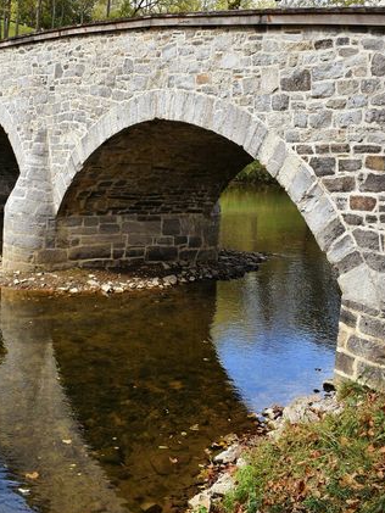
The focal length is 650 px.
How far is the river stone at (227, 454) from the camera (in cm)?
538.7
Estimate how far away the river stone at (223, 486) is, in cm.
460.0
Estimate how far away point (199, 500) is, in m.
4.580
